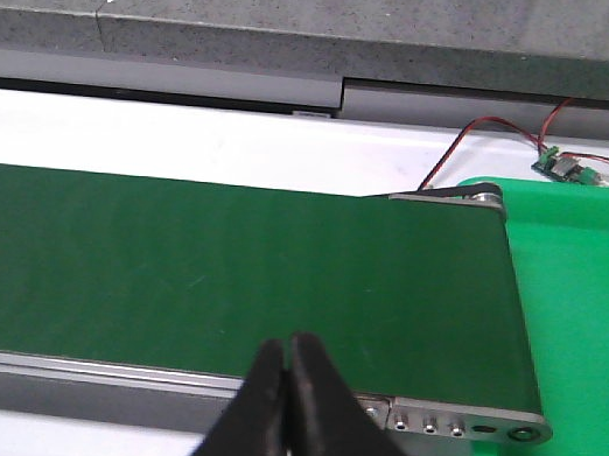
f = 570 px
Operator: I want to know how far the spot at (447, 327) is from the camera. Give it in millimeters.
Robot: Its depth is about 333 mm.
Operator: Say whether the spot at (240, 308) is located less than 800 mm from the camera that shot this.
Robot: yep
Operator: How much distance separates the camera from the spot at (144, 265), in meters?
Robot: Depth: 0.352 m.
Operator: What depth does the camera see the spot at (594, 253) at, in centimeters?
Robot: Estimated at 46.8 cm.
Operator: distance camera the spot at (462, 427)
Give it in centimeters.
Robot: Around 30.5 cm.
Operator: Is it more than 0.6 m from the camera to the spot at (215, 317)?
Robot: nope
